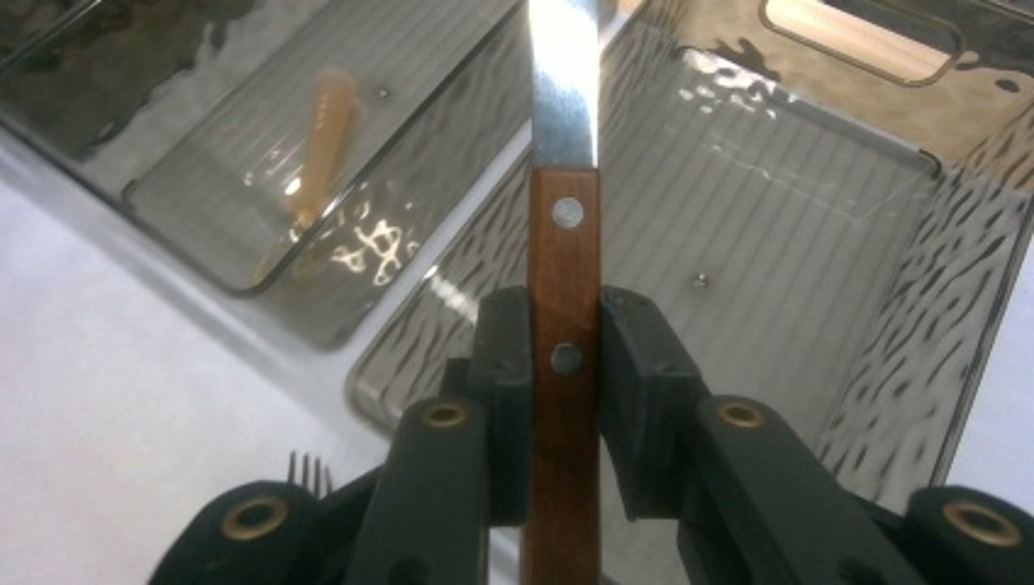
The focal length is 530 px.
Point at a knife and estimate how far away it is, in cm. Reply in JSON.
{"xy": [562, 530], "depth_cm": 8.5}
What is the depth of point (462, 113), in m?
0.218
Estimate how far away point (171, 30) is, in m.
0.250
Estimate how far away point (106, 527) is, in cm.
21.5
